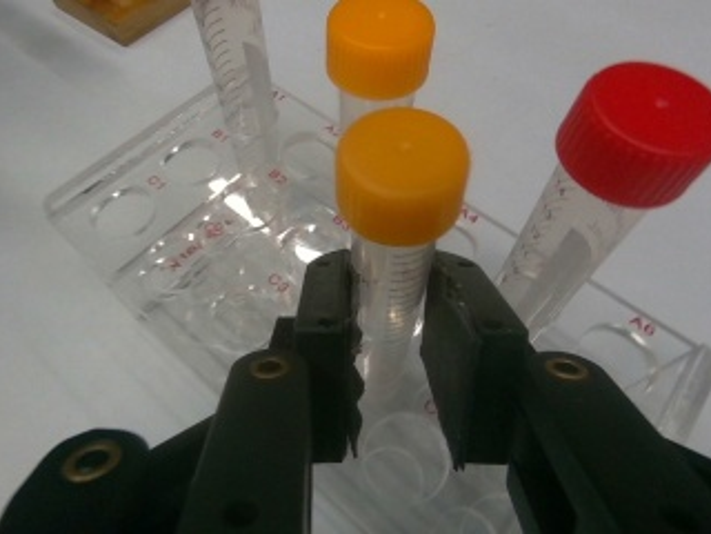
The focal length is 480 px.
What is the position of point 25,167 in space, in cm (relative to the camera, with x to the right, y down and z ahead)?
(-16.0, -4.8, 22.7)

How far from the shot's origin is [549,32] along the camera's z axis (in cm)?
28.6

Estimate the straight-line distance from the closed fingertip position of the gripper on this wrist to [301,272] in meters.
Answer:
0.023

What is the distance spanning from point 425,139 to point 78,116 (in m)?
0.246

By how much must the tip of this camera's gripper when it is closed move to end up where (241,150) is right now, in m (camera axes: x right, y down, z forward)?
(-0.039, -0.041, 0.029)

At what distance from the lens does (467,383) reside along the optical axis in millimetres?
77

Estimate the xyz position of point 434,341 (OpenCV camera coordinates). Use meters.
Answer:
(0.015, 0.015, 0.095)

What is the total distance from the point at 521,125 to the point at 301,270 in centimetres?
17.2

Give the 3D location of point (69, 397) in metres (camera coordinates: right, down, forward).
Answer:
(-0.104, 0.048, 0.173)

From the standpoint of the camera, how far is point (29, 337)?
18.4cm

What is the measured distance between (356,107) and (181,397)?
0.418ft

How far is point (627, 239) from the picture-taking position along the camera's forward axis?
21.2 centimetres

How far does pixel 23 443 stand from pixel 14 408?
1.4 centimetres

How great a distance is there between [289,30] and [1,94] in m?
0.163

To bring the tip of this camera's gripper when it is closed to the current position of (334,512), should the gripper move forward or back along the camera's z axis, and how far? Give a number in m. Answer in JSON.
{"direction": "forward", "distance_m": 0.042}

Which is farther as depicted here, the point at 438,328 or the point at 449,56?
the point at 449,56

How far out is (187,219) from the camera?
0.426 ft

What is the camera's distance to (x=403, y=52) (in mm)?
87

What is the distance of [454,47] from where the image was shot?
0.909 feet

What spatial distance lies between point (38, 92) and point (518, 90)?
0.258m

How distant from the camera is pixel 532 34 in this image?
28.4 centimetres

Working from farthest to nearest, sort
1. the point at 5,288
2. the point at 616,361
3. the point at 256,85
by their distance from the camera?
the point at 5,288 > the point at 256,85 > the point at 616,361

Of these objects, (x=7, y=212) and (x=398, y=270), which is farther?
(x=7, y=212)

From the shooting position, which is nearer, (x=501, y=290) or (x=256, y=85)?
(x=501, y=290)

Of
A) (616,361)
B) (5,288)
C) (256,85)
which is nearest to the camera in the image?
(616,361)

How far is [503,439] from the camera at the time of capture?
3.12 inches

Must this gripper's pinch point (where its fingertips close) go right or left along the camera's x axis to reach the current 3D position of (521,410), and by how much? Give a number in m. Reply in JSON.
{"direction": "right", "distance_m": 0.020}
